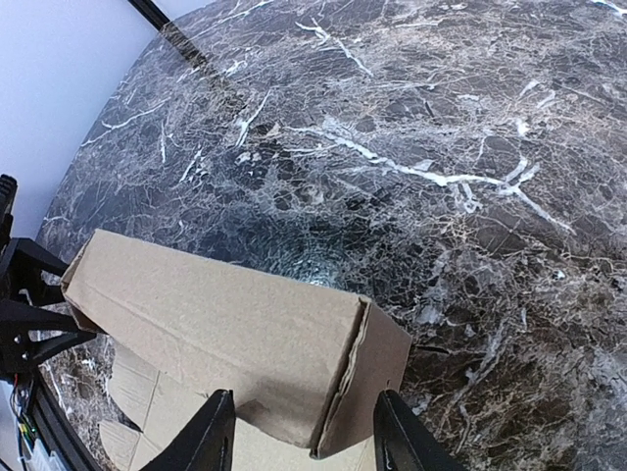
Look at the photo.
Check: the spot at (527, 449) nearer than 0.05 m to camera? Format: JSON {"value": false}
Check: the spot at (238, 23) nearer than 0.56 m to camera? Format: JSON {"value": true}
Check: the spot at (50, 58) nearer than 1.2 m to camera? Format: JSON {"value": true}
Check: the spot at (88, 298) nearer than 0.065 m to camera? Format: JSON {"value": false}
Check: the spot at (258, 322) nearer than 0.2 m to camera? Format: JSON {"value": true}
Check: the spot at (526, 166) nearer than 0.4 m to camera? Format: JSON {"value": true}
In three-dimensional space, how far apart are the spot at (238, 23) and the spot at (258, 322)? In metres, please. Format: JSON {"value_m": 0.480}
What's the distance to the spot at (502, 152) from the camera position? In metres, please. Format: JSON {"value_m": 0.184}
